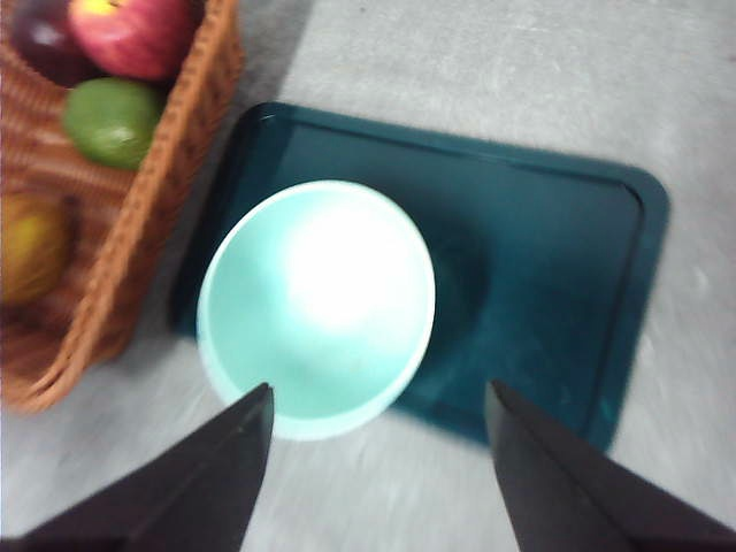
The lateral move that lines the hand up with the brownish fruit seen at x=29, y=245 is 20.8 centimetres left.
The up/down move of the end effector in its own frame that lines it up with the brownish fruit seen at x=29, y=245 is 2.4 centimetres down.
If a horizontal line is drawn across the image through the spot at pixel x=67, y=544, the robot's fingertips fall above it.
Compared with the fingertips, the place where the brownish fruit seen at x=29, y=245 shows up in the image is higher.
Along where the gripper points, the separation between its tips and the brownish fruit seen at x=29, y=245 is 19.3 centimetres.
